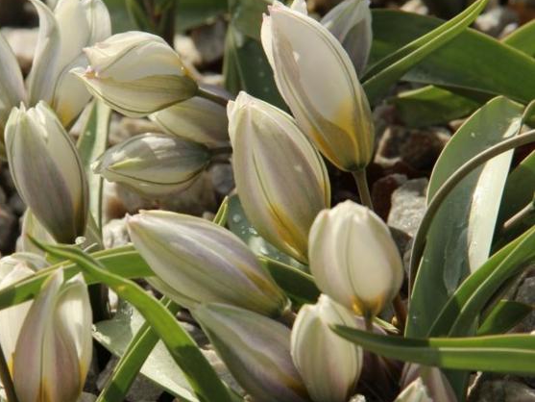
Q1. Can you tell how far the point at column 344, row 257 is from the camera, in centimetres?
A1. About 38.4cm from the camera.

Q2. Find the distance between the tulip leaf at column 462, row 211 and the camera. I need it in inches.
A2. Maybe 17.6in.

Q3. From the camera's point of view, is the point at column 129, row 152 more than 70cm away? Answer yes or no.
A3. No

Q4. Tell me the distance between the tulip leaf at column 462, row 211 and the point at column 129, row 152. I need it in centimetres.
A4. 7.6cm

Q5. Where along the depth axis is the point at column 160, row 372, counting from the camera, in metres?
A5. The camera is 0.447m from the point at column 160, row 372.

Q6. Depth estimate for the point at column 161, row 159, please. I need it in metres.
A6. 0.463m from the camera.

